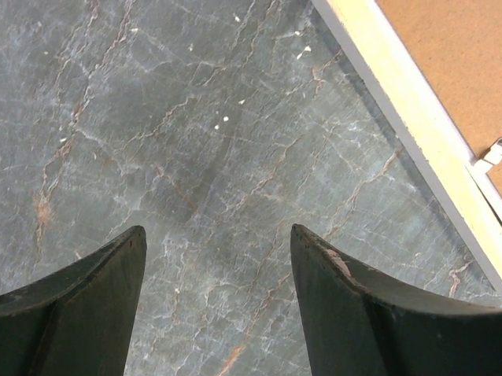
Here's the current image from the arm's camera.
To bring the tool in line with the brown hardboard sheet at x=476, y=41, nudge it right.
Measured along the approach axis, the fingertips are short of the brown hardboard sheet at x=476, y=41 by 0.093 m.
